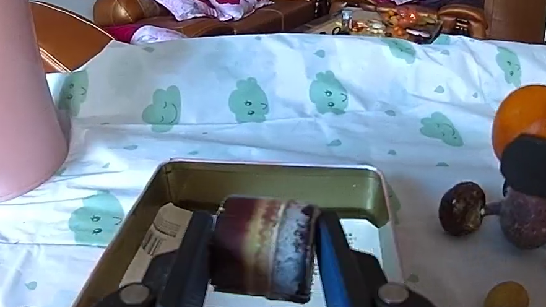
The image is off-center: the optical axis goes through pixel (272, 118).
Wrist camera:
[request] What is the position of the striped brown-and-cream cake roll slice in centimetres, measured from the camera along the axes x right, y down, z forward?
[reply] (0.0, 3.6, 10.5)
